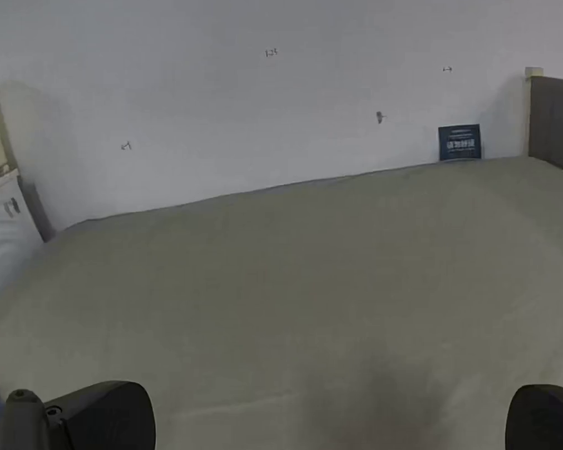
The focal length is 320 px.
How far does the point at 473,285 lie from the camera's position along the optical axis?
45.9 cm

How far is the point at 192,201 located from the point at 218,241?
486 mm

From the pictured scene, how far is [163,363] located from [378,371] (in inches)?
13.30

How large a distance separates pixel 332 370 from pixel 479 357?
0.666 ft

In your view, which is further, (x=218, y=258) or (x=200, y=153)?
(x=200, y=153)

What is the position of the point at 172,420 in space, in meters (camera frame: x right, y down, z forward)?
(-0.160, 0.264, 0.370)

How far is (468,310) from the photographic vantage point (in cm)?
41.5

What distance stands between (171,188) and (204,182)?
0.149 meters

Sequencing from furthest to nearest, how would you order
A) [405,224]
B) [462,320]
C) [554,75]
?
[554,75]
[405,224]
[462,320]

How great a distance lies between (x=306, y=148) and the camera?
1123 mm

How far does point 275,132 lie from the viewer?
110.6cm

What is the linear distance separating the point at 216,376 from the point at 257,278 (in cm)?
23.9

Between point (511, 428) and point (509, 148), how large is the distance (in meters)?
1.337

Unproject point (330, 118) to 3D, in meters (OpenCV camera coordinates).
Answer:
(0.164, -0.378, 1.066)

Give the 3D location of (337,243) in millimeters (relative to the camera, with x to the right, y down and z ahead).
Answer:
(121, 40, 681)

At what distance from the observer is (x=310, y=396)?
0.367 meters

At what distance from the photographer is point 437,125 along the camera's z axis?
1033 mm

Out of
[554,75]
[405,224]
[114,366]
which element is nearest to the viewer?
[114,366]

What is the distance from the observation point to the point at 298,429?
32.8 cm

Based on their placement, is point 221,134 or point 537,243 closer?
point 537,243

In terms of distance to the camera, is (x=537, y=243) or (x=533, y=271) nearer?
(x=533, y=271)

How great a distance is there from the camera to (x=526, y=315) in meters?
0.365

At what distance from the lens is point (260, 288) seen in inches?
23.62
